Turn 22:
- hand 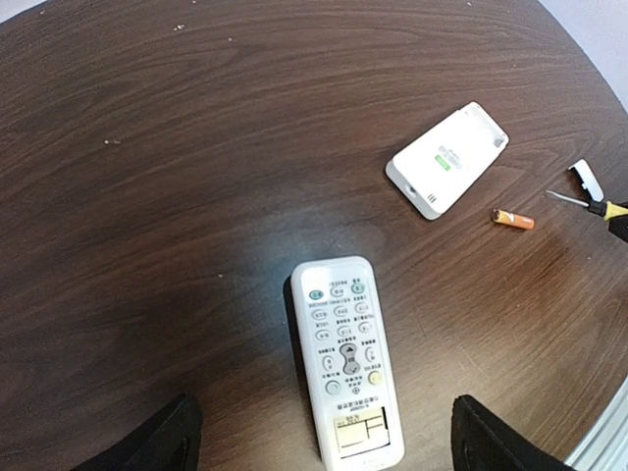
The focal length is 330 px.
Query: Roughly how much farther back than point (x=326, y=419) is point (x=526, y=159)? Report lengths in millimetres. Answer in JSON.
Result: {"estimate_mm": 124}
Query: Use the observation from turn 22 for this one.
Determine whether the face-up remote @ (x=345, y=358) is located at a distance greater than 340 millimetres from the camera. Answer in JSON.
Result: {"estimate": false}
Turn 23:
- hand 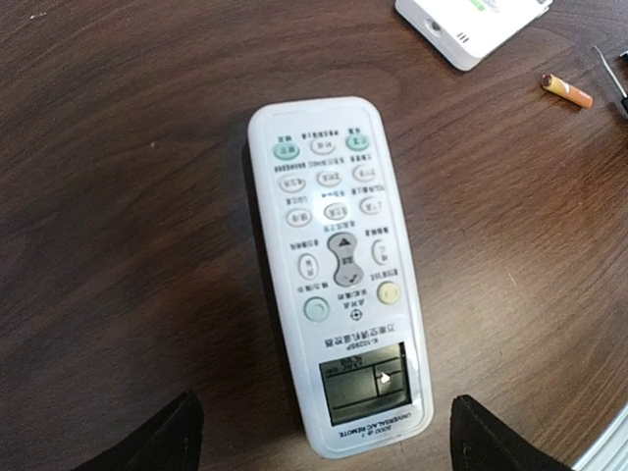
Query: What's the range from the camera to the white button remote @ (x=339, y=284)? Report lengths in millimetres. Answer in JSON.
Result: {"estimate_mm": 107}
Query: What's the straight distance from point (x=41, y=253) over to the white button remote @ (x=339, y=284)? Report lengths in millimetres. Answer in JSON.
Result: {"estimate_mm": 129}
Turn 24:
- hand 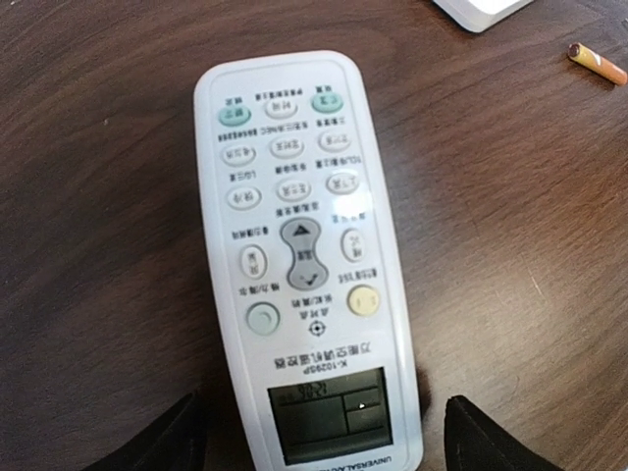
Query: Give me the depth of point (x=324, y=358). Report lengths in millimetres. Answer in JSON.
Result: {"estimate_mm": 80}
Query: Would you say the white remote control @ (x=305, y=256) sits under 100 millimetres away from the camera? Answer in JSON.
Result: {"estimate": true}
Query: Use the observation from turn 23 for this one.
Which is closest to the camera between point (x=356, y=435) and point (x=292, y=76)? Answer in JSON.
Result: {"estimate": "point (x=356, y=435)"}
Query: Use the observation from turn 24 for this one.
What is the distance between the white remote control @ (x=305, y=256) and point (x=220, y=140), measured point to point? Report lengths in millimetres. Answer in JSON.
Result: {"estimate_mm": 37}
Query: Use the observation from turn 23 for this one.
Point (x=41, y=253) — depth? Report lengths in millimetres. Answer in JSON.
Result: {"estimate_mm": 109}
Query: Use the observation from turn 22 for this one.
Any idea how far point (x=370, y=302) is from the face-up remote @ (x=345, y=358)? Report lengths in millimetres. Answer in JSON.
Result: {"estimate_mm": 36}
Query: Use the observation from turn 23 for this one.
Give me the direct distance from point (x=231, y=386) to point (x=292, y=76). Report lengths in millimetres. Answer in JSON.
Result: {"estimate_mm": 133}
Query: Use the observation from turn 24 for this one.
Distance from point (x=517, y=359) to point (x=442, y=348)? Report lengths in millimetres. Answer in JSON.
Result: {"estimate_mm": 35}
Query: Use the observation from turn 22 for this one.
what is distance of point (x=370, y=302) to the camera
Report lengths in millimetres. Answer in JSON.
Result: {"estimate_mm": 189}
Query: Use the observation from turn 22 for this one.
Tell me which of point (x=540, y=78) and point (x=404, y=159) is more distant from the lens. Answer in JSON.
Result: {"estimate": "point (x=540, y=78)"}
